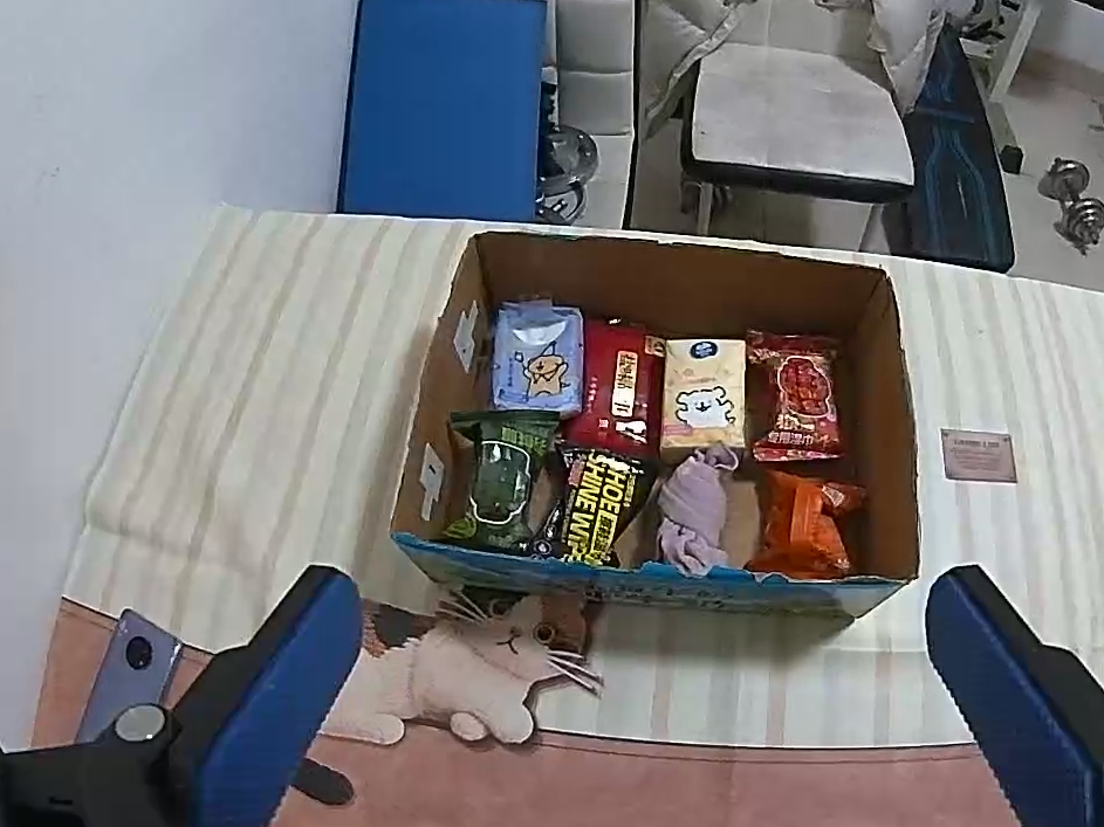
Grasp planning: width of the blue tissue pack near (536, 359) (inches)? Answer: 3.0 in.
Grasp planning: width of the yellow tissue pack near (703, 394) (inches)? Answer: 2.5 in.
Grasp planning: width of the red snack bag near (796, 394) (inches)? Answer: 2.8 in.
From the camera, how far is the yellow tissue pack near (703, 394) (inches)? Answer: 21.9 in.
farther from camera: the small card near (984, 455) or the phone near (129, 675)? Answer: The small card.
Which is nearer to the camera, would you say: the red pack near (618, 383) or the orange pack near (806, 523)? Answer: The orange pack.
